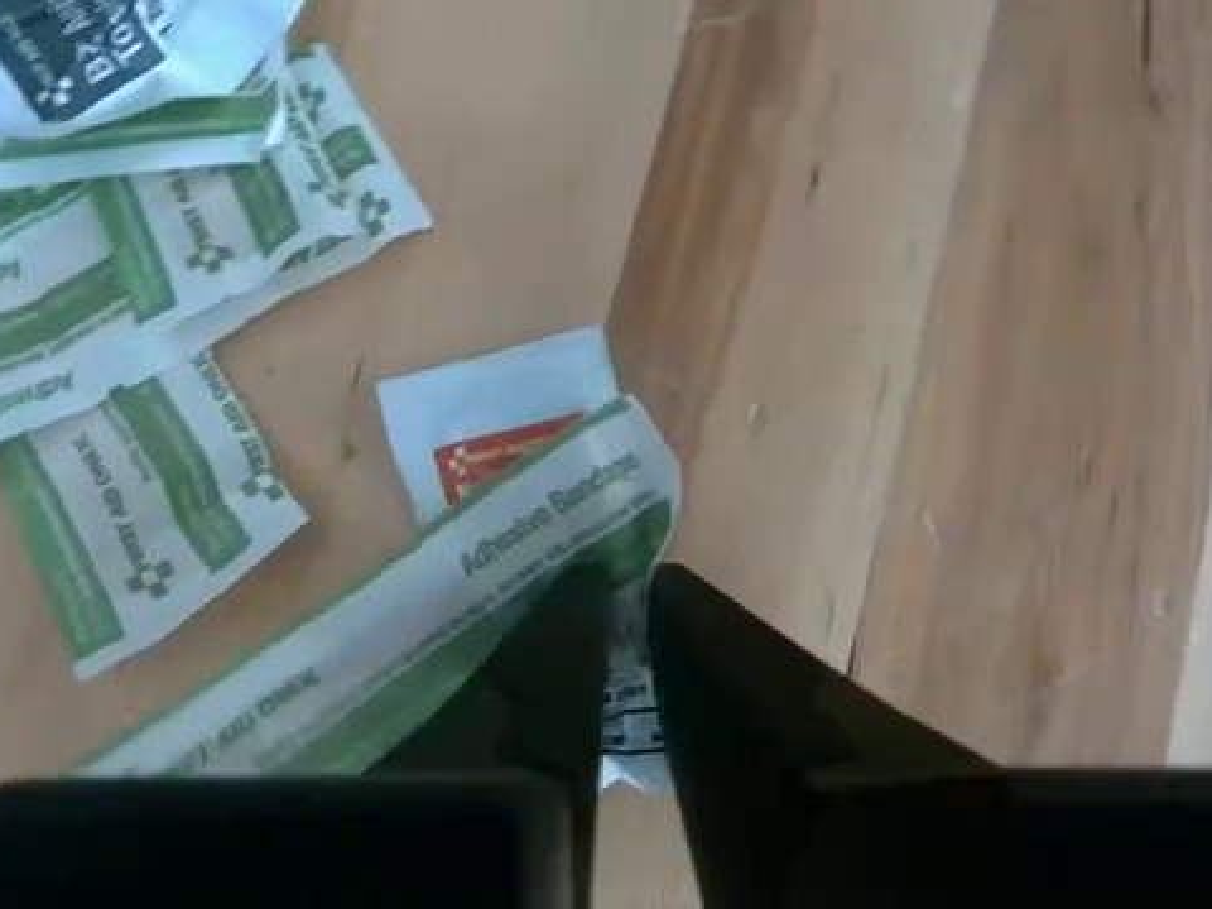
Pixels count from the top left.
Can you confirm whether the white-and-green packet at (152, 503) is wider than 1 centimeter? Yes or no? Yes
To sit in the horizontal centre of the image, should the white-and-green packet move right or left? Right
